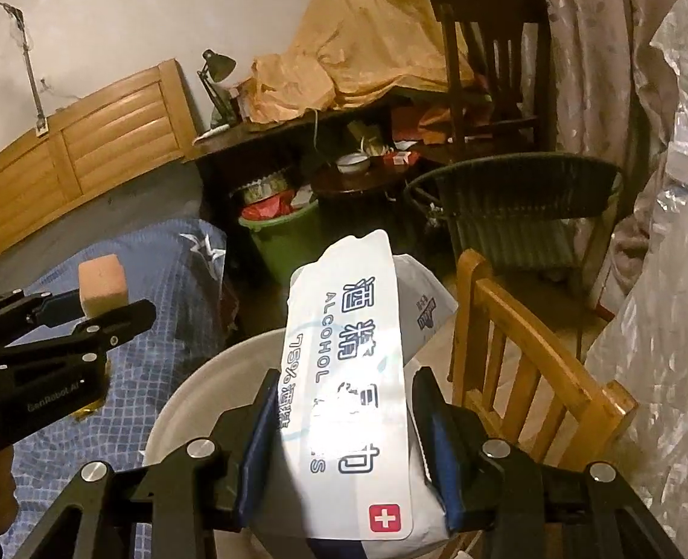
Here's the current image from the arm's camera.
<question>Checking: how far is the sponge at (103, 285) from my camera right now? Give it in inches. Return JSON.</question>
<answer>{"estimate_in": 6.8}</answer>
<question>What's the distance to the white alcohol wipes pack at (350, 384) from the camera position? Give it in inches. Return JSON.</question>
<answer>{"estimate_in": 3.8}</answer>
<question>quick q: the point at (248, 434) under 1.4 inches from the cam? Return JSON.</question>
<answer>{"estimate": false}</answer>
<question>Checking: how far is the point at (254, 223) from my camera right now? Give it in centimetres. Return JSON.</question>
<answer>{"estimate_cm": 127.7}</answer>
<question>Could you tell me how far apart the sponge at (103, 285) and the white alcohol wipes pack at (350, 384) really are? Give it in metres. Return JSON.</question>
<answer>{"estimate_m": 0.156}</answer>
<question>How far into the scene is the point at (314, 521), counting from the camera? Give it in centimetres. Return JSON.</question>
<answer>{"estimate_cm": 7.7}</answer>
